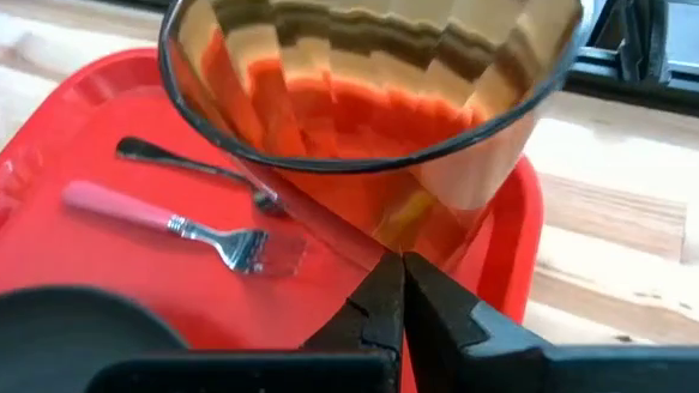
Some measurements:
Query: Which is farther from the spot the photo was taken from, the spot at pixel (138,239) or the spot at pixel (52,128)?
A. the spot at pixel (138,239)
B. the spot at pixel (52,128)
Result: B. the spot at pixel (52,128)
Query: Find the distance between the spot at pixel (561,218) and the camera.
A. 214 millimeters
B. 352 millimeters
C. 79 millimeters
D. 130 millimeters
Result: A. 214 millimeters
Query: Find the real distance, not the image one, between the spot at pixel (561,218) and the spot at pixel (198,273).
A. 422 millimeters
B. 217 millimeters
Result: B. 217 millimeters
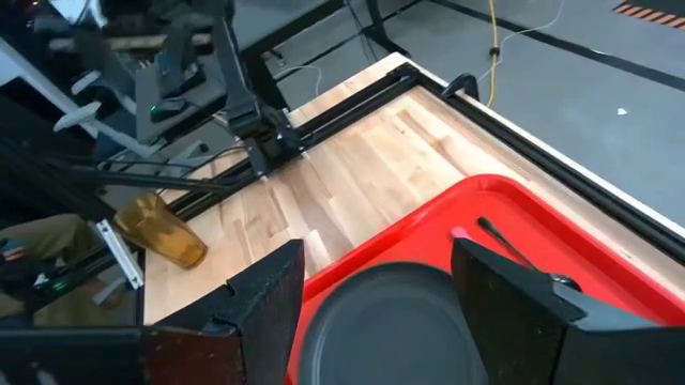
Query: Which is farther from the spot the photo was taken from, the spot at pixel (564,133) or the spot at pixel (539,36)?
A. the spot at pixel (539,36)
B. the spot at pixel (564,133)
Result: A. the spot at pixel (539,36)
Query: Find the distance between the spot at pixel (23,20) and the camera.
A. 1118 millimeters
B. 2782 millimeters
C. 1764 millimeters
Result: B. 2782 millimeters
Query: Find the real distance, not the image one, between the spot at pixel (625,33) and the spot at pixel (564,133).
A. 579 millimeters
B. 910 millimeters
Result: B. 910 millimeters
